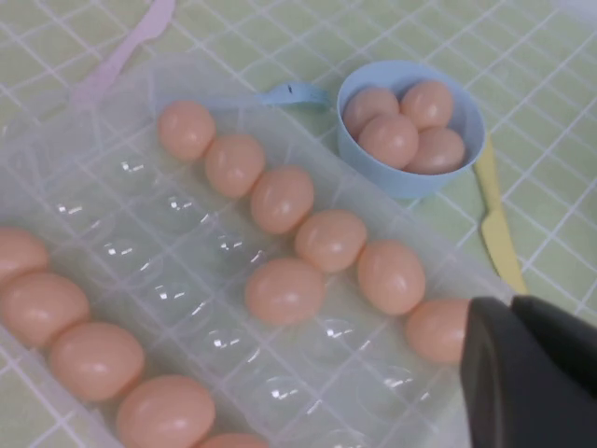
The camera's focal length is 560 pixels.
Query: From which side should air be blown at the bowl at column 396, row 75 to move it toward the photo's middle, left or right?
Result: right
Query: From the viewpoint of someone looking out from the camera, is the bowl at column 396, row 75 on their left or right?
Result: right
